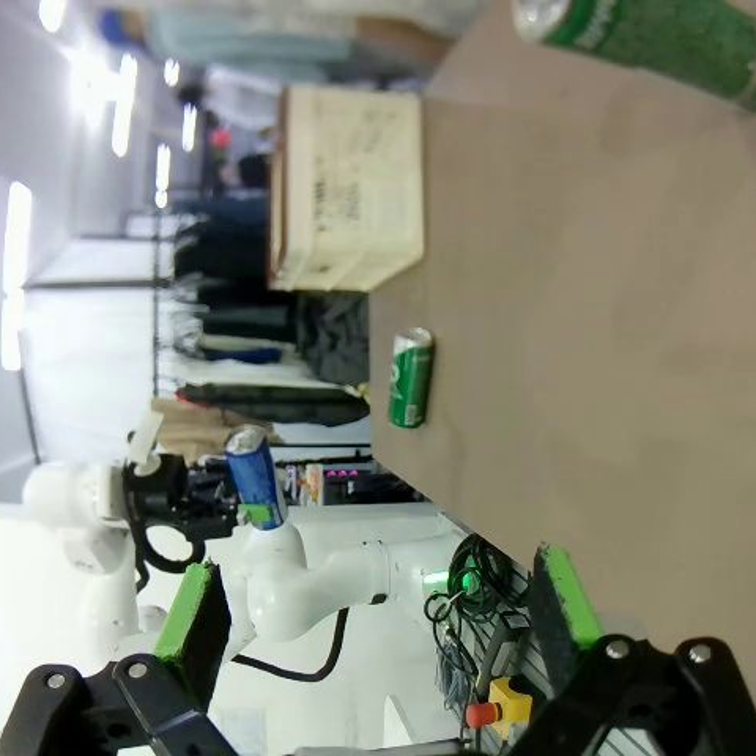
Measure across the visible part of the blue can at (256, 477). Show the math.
Physical span ≈ 4.7 cm
Edge pixels: (237, 483), (275, 472)
Span in pixels = √((275 - 237)² + (483 - 472)²) = 40 px
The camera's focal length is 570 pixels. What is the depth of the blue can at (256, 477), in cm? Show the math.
Distance = focal length × physical span / span in pixels = 570 × 4.7 / 40 = 67.0 cm
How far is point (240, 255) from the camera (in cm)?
194.9
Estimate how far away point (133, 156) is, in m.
3.46
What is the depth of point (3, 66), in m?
2.18
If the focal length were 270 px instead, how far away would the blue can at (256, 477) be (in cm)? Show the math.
Distance = focal length × physical span / span in pixels = 270 × 4.7 / 40 = 31.7 cm
